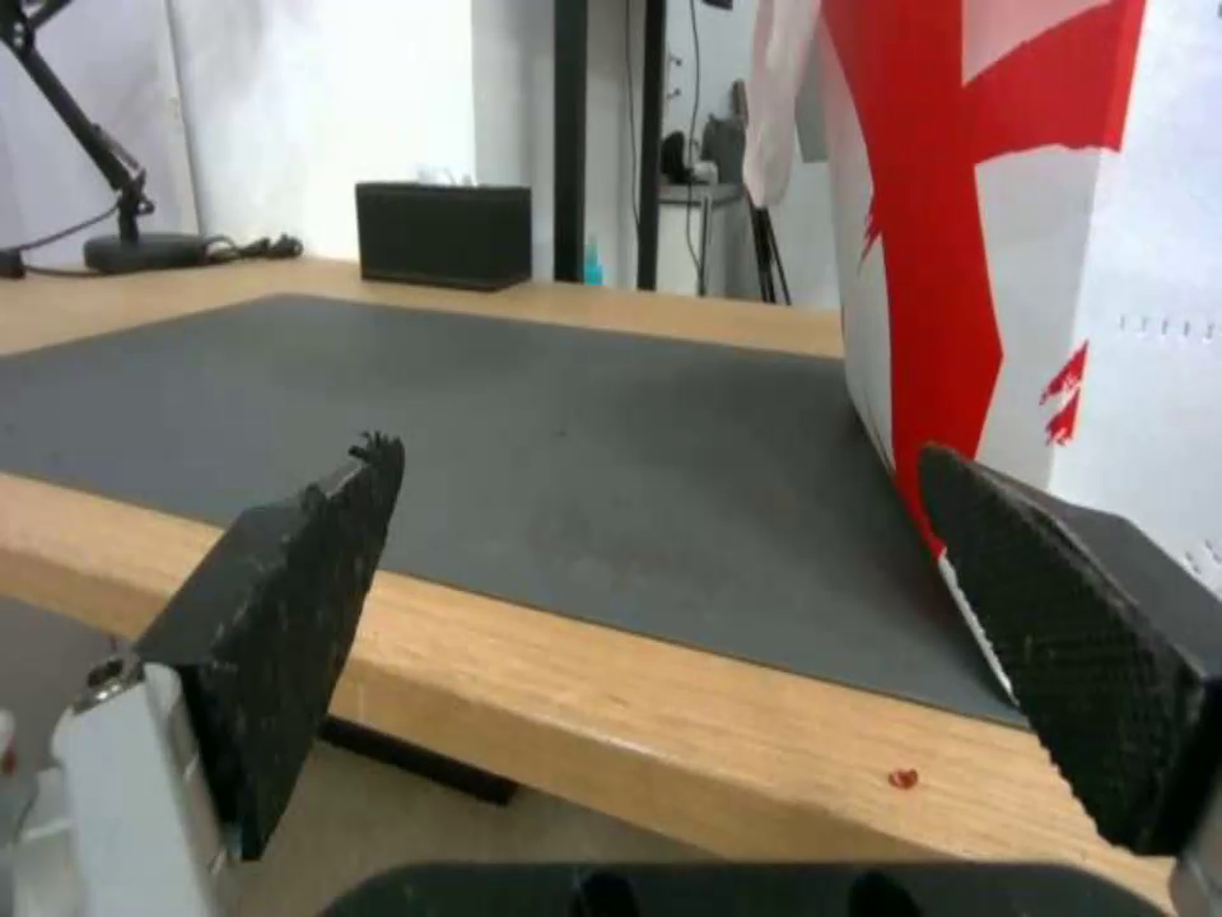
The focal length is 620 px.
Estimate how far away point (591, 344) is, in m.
0.600
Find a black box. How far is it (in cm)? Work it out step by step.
Pixel: (442, 236)
Endpoints: (358, 233), (531, 239)
Apparent span = sqrt((531 - 358)**2 + (239 - 233)**2) = 173 px
Real span ~ 23.0 cm
Distance from the camera = focal length * real span / apparent span = 620 * 23.0 / 173 = 82.4 cm
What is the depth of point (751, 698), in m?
0.228
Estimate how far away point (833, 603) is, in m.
0.269
